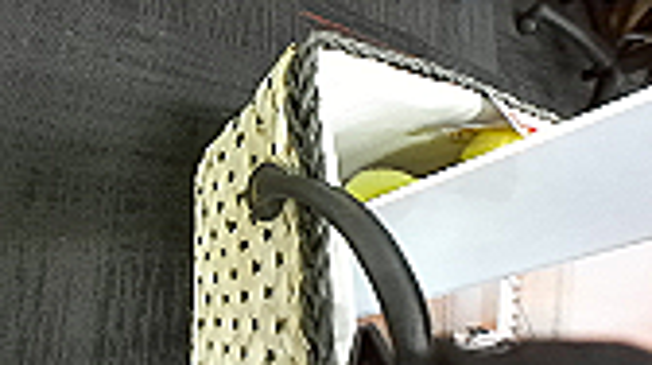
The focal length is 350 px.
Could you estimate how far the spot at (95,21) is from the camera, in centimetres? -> About 43 cm.
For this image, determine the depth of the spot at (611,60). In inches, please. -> About 42 in.
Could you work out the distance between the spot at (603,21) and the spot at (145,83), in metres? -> About 1.46 m.
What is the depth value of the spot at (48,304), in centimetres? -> About 37 cm.
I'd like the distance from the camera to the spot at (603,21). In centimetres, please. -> About 117 cm.
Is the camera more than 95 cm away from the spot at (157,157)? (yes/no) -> No.
